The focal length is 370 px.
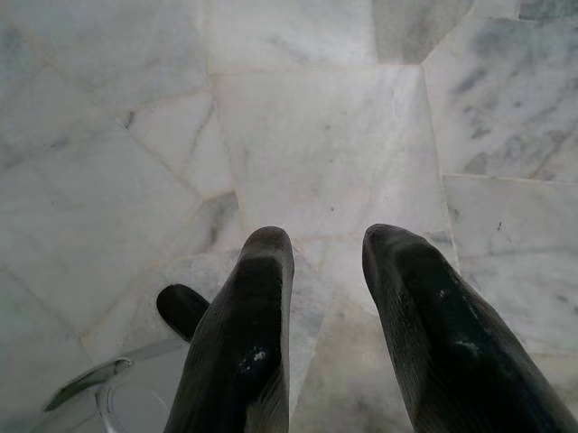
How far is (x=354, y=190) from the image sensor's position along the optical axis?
0.69 metres

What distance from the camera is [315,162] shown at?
690mm

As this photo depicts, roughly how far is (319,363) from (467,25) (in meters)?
0.72

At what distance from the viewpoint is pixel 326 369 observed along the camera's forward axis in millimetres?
671

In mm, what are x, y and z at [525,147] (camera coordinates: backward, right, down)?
(-707, 462, -128)

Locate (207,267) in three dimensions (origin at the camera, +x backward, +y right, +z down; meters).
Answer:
(-0.665, -0.150, 0.100)

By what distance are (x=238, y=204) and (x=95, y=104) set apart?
0.33m

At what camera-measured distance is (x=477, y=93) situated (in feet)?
2.33

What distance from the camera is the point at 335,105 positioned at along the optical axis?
0.70m

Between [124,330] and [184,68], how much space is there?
499 millimetres

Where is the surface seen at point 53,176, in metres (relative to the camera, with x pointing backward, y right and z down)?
(-0.663, -0.432, -0.067)

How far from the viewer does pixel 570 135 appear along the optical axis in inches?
27.98

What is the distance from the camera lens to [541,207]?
70.1 cm

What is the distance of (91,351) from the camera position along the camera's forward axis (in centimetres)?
64.7

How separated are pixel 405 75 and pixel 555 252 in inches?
17.68

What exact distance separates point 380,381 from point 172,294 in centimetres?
41.6

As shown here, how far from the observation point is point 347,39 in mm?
709

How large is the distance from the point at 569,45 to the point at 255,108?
63.9cm
